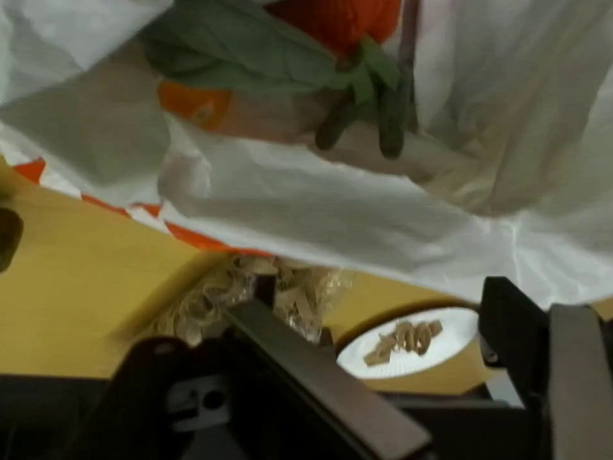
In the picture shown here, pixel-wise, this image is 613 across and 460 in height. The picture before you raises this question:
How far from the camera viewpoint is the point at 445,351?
761 millimetres

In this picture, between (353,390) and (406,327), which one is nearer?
(353,390)

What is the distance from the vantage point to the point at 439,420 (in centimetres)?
9.1

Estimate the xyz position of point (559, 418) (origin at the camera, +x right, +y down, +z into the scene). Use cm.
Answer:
(4.4, 3.3, 8.3)

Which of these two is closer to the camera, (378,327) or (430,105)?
(430,105)

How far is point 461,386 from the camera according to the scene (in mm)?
1000

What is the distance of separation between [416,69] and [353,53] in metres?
0.058

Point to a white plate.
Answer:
[407,345]

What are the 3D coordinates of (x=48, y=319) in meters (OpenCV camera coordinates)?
(-0.267, 0.092, 0.477)

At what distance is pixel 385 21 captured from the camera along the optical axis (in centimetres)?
27.3

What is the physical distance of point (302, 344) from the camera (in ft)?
0.353

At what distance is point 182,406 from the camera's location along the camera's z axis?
0.096 metres

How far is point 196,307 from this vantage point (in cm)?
43.5

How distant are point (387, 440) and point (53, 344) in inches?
21.56

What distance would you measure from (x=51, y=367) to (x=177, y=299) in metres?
0.214

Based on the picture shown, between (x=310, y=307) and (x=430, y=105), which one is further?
(x=310, y=307)

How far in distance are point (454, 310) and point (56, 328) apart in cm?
49.1

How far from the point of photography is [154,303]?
493 mm
